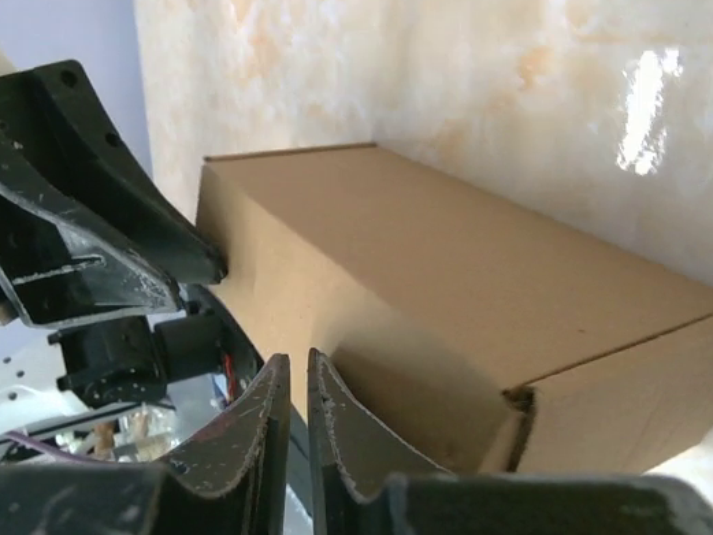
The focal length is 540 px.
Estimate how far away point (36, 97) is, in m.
0.228
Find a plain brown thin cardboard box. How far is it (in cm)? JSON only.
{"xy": [515, 344], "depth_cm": 11.5}
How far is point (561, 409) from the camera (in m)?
0.103
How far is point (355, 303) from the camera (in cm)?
14.3
